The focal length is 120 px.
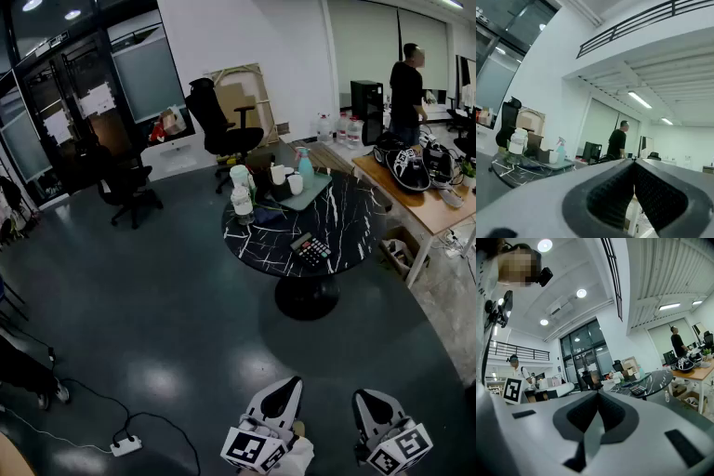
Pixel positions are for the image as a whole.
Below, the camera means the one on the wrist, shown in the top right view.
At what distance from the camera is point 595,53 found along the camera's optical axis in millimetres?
2560

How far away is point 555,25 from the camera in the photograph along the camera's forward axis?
129.75 inches

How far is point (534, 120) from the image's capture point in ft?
10.870

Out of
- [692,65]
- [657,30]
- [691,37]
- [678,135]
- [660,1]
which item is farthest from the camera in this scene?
[678,135]

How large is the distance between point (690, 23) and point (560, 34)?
363.9 centimetres

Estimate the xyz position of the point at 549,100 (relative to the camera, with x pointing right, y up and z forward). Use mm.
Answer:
(-1275, 479, 3541)

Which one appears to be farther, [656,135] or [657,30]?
[656,135]

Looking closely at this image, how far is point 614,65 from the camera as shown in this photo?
7.956ft

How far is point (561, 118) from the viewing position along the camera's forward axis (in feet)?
12.428

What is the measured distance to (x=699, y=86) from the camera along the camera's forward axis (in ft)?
7.258

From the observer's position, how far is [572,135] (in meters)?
4.047

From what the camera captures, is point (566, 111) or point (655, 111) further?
point (655, 111)

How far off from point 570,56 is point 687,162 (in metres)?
6.439

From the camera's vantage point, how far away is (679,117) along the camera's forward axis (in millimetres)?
4617

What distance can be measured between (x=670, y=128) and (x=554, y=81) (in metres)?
5.602

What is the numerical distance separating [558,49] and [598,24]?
1.842m

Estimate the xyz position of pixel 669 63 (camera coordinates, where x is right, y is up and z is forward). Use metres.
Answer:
(1.411, 1.096, 1.963)

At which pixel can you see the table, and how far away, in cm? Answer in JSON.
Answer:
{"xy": [529, 170], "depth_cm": 72.0}
